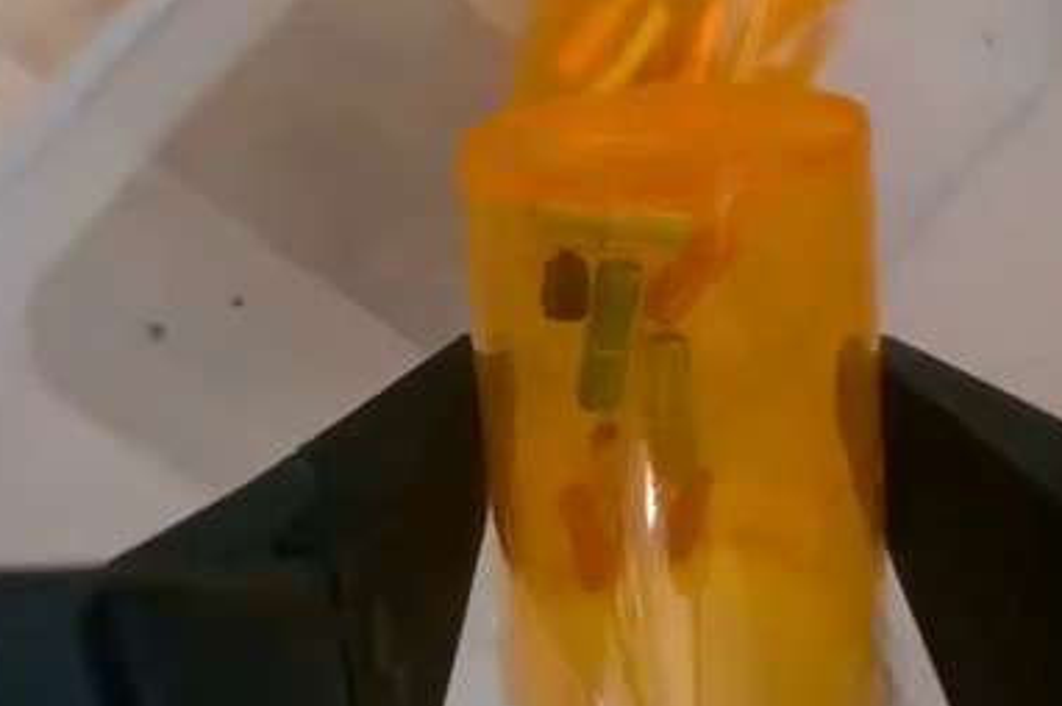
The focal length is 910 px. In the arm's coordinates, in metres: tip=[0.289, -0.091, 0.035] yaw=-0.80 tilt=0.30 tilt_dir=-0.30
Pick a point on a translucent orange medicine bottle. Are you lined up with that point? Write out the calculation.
Translucent orange medicine bottle: pixel (668, 354)
Where the gripper would land: (691, 380)
Gap right in the picture ≈ -0.009 m
Gap up in the picture ≈ 0.010 m
Picture right, in the arm's axes = (cos(yaw), sin(yaw)) = (cos(-0.80), sin(-0.80)) = (0.697, -0.717)
Picture up, in the arm's axes = (-sin(yaw), cos(yaw)) = (0.717, 0.697)
Move = gap right × picture right + gap up × picture up = -0.009 × (0.697, -0.717) + 0.010 × (0.717, 0.697) = (0.001, 0.013) m
New position = tip + move = (0.289, -0.091) + (0.001, 0.013) = (0.290, -0.078) m
Distance to move = √(0.001² + 0.013²) = 0.013 m
Lined up (within 0.02 m)? 0.013 < 0.02, so yes
